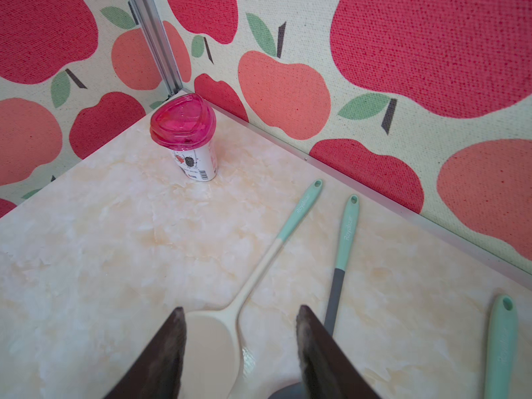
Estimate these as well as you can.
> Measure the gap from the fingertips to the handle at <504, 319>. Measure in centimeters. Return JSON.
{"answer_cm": 31}
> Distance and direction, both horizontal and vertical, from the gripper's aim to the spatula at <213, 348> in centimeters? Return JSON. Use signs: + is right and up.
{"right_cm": -3, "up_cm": -18}
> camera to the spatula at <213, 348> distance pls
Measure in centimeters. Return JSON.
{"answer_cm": 26}
